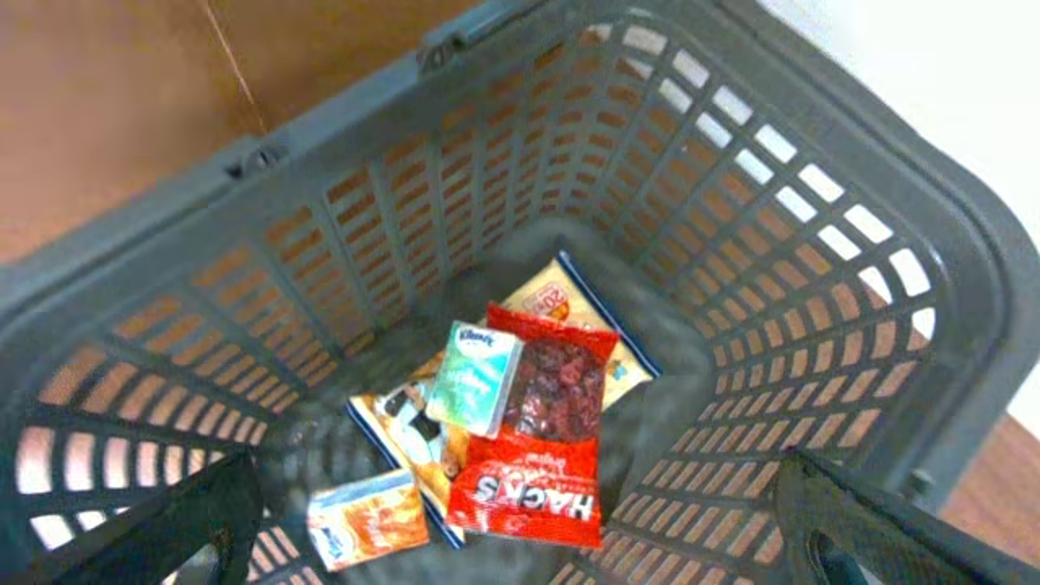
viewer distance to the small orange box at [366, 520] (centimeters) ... 36.3
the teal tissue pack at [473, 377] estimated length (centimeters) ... 7.0
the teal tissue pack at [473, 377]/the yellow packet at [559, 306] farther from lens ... yellow packet
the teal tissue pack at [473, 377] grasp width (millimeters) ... 50
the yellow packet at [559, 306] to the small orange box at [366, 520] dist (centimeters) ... 21.9
